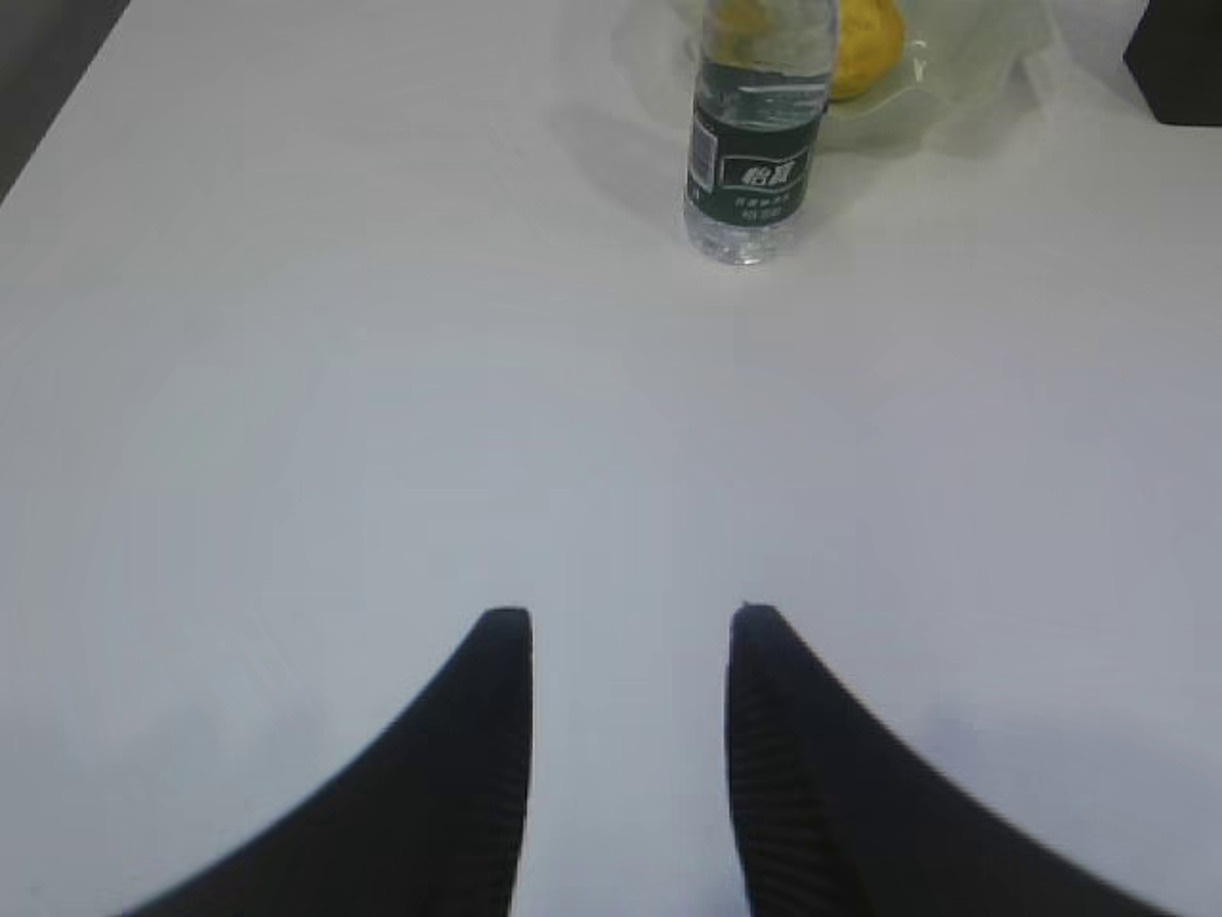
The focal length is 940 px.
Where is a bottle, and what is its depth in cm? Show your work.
Pixel: (766, 48)
Edges: (693, 121), (816, 136)
Apparent size = √((816 - 693)² + (136 - 121)²) = 124 px
Physical size ≈ 5.6 cm
Depth = focal length × physical size / apparent size = 940 × 5.6 / 124 = 42.5 cm
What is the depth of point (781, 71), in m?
0.394
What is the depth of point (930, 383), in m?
0.432
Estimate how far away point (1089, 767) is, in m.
0.328
